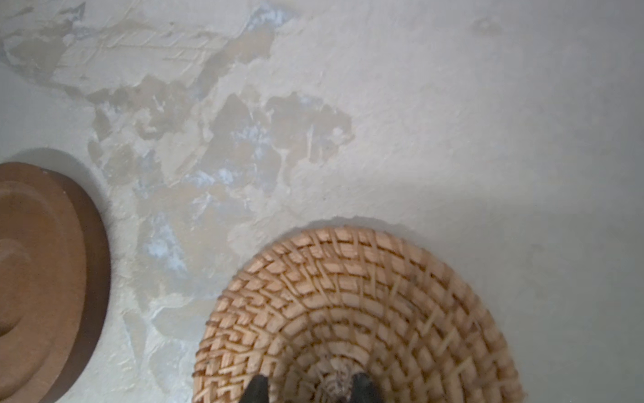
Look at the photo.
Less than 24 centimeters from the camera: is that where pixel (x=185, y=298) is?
yes
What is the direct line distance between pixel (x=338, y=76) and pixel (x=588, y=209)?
9.2 centimeters
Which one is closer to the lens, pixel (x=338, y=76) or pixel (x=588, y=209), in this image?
pixel (x=588, y=209)
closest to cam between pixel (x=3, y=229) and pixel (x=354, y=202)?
pixel (x=354, y=202)
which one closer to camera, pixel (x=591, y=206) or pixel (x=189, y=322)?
pixel (x=591, y=206)
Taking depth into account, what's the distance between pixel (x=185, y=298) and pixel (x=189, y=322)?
0.9 centimeters
